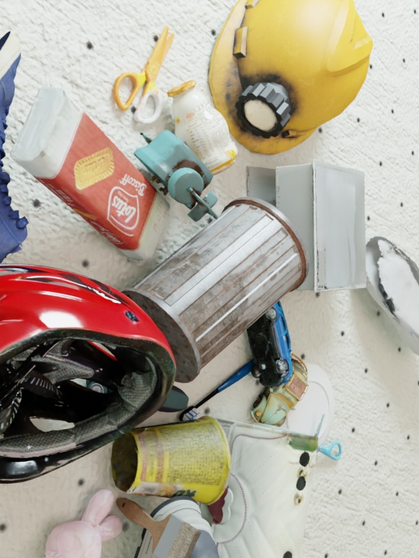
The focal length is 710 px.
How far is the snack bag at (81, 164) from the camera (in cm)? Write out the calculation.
Edges: (28, 116), (163, 232)
Physical span across the view: about 17.8 cm
Apparent span = sqrt((163 - 28)^2 + (232 - 116)^2) = 178 px
Distance from the camera = focal length * physical span / apparent span = 710 * 17.8 / 178 = 71.0 cm
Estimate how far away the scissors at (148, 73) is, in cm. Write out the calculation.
Edges: (166, 25), (151, 123)
Physical span across the view: about 11.4 cm
Apparent span = sqrt((166 - 151)^2 + (123 - 25)^2) = 99 px
Distance from the camera = focal length * physical span / apparent span = 710 * 11.4 / 99 = 81.8 cm
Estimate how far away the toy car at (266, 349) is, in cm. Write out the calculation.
Edges: (267, 310), (279, 385)
Physical span across the view: about 9.8 cm
Apparent span = sqrt((279 - 267)^2 + (385 - 310)^2) = 76 px
Distance from the camera = focal length * physical span / apparent span = 710 * 9.8 / 76 = 91.6 cm
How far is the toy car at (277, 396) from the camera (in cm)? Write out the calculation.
Edges: (304, 361), (259, 423)
Physical span across the view: about 10.1 cm
Apparent span = sqrt((304 - 259)^2 + (423 - 361)^2) = 77 px
Distance from the camera = focal length * physical span / apparent span = 710 * 10.1 / 77 = 93.1 cm
